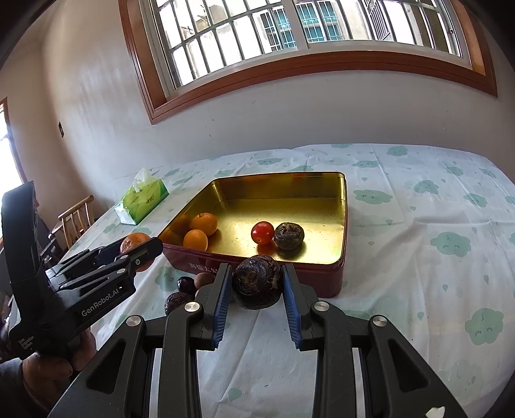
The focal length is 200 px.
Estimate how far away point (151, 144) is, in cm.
92.4
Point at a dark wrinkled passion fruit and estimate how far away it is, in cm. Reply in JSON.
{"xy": [258, 277], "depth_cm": 10.8}
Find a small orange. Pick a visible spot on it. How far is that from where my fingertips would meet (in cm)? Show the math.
Where the fingertips would meet: at (258, 273), depth ≈ 12.9 cm
Small orange: at (195, 240), depth ≈ 26.1 cm
Forward = object depth − fingertip depth = 26.1 − 12.9 = 13.2 cm
Right of the fingertips ≈ -8.4 cm
Down from the fingertips ≈ -0.7 cm
Straight-line distance = √(forward² + right² + down²) = √(13.2² + (-8.4)² + (-0.7)²) = 15.7 cm
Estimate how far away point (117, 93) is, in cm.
76.4
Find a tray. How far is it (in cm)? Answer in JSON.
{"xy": [312, 199], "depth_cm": 31.5}
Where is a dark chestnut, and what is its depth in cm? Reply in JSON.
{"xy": [176, 299], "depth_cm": 18.6}
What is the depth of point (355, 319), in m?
0.071
